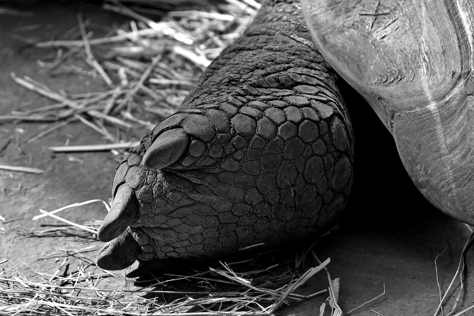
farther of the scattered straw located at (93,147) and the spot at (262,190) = scattered straw located at (93,147)
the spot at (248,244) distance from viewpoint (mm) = 451
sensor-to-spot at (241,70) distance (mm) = 475
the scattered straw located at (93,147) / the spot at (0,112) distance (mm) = 128
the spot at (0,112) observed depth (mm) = 696
